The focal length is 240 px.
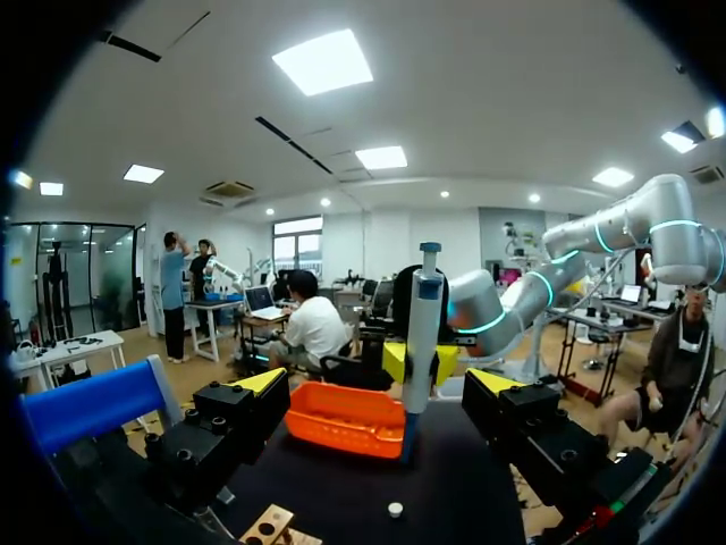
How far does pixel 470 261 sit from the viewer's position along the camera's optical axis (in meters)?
5.03

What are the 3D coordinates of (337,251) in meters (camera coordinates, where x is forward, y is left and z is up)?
(5.673, 0.888, 0.773)

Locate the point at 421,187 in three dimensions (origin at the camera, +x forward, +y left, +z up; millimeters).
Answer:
(3912, -811, 1670)

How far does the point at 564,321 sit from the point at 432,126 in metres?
4.55

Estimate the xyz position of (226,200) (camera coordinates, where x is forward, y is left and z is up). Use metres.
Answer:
(3.921, 2.947, 1.659)

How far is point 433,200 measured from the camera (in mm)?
4665

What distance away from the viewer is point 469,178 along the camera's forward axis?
11.089ft

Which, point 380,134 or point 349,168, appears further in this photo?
point 349,168

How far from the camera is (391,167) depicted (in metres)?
3.30

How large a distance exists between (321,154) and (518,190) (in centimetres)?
339.5

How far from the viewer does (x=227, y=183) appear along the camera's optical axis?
3136 mm

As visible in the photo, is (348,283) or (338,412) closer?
(338,412)

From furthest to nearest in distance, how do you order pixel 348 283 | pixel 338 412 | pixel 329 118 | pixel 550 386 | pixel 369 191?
pixel 348 283, pixel 369 191, pixel 329 118, pixel 550 386, pixel 338 412

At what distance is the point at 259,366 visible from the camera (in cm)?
227.5

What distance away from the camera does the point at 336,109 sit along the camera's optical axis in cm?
180.8

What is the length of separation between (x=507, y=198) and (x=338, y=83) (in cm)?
401.2

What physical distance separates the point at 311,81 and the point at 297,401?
6.597 feet

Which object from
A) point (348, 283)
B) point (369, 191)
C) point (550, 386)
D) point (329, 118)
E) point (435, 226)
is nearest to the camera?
point (550, 386)

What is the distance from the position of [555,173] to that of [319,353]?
4.04 m

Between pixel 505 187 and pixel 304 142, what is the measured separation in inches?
130.95

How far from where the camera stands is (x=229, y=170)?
8.888 feet

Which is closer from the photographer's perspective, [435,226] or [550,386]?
[550,386]

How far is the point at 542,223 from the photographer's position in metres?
4.57
